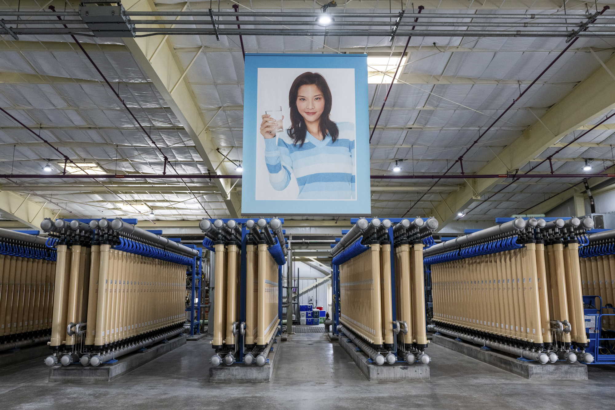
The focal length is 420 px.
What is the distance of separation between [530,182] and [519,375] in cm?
1589

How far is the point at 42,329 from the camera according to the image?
12078mm

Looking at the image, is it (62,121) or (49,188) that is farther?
(49,188)

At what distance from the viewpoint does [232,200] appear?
869 inches

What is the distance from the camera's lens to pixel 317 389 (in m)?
7.72

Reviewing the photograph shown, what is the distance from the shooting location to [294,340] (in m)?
15.0

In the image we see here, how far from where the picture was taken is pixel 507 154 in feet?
60.2

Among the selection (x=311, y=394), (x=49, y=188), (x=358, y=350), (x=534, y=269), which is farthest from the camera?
(x=49, y=188)

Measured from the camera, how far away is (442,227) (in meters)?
26.5

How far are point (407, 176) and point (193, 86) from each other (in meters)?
10.4

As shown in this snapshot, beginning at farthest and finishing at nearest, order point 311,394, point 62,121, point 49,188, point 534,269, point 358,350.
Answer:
point 49,188
point 62,121
point 358,350
point 534,269
point 311,394

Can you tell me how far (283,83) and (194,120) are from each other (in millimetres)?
6272

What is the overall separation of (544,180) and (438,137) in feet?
27.4

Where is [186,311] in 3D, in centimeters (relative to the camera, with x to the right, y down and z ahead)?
(-518, 455, 1816)

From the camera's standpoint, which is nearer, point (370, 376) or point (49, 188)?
point (370, 376)

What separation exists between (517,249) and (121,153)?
15.9 metres

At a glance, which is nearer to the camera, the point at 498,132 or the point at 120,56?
the point at 120,56

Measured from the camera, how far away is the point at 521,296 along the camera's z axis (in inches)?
360

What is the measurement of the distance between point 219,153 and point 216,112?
390 cm

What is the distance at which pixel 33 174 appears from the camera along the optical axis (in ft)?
68.1

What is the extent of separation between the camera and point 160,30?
28.1 feet

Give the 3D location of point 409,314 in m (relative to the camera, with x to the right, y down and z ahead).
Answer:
(2.12, 2.27, 8.76)

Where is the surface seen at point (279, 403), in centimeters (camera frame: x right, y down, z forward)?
(-46, 320, 683)
